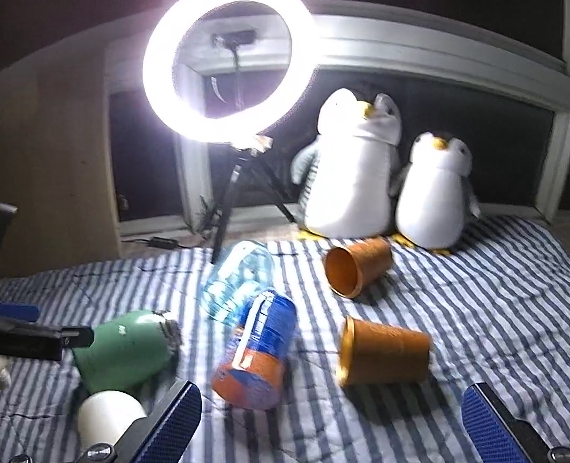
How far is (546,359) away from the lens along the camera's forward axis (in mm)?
290

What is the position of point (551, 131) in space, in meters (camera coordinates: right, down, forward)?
(0.685, -0.310, 0.647)

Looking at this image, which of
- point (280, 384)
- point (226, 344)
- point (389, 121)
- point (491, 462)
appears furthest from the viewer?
point (389, 121)

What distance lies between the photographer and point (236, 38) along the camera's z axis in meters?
0.47

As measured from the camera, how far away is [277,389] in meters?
0.27

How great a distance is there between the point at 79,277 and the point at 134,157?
0.27 m

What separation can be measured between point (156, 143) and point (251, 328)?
1.609 feet

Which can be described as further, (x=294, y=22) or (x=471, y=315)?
(x=294, y=22)

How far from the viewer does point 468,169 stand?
503 millimetres

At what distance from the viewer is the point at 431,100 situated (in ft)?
2.03

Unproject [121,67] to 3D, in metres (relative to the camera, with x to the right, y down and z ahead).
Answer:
(-0.308, -0.315, 0.508)

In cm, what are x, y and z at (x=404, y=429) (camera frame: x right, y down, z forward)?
(11.0, 18.4, 25.5)

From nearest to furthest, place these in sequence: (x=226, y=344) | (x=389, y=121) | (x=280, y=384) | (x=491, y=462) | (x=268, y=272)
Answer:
(x=491, y=462) → (x=280, y=384) → (x=226, y=344) → (x=268, y=272) → (x=389, y=121)

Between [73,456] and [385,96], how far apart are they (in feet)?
2.21

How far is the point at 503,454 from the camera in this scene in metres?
0.06

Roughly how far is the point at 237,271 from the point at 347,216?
0.25 m

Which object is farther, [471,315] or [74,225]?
[74,225]

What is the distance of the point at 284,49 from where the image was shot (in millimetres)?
512

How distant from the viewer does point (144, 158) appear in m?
0.65

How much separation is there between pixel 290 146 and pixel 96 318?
18.32 inches

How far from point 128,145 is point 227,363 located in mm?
544

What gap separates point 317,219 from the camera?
601 mm

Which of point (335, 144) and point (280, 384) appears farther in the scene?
point (335, 144)
